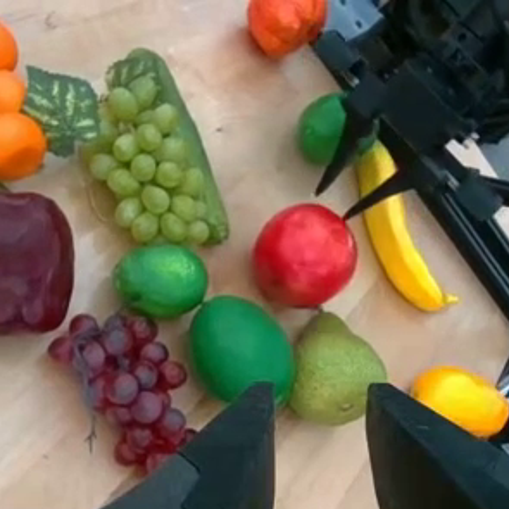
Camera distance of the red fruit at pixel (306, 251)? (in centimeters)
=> The red fruit at pixel (306, 251) sits about 40.4 centimetres away.
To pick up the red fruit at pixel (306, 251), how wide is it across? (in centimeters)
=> Best guess: 7.7 centimetres.
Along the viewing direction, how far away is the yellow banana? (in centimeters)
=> The depth is 54.0 centimetres.
